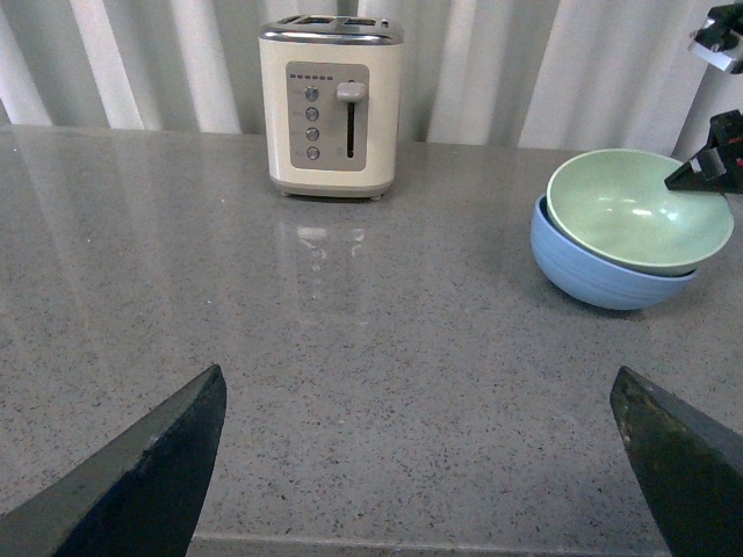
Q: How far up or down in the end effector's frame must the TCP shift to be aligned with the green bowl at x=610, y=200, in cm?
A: Down: 7.2 centimetres.
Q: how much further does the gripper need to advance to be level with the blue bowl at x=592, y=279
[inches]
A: 8.6 inches.
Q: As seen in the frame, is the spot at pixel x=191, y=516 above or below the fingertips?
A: Below.
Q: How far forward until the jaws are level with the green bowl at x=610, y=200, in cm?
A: 32.2 centimetres.
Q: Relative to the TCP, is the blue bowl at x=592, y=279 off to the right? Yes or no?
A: Yes.
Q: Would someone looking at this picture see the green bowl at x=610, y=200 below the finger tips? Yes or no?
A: No.
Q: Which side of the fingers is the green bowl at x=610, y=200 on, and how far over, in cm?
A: Right: 20.8 centimetres.
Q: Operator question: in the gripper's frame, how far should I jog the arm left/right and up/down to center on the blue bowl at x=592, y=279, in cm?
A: Right: 15.4 centimetres, down: 9.6 centimetres.
